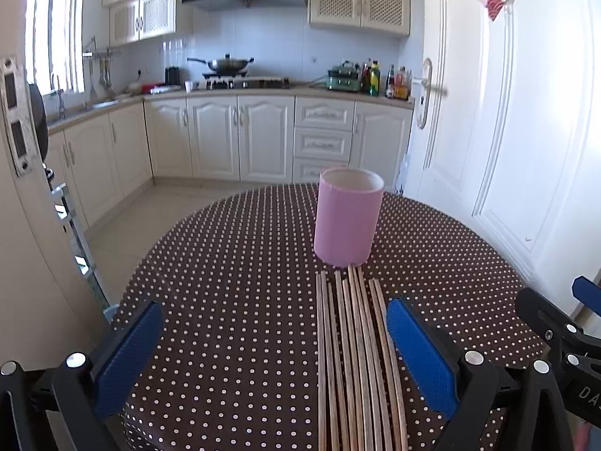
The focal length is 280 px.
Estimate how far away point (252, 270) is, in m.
0.338
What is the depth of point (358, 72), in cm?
177.6
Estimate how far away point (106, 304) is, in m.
0.896
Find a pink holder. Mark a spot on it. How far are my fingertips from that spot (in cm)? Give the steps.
Where the fingertips would meet: at (275, 295), depth: about 13.1 cm
Pink holder: at (347, 224), depth: about 31.3 cm
Forward = object depth - fingertip depth = 31.3 - 13.1 = 18.2 cm
Right of the fingertips: about 8.2 cm
Down from the fingertips: about -3.3 cm
Total distance = sqrt(forward^2 + right^2 + down^2) = sqrt(18.2^2 + 8.2^2 + (-3.3)^2) = 20.2 cm
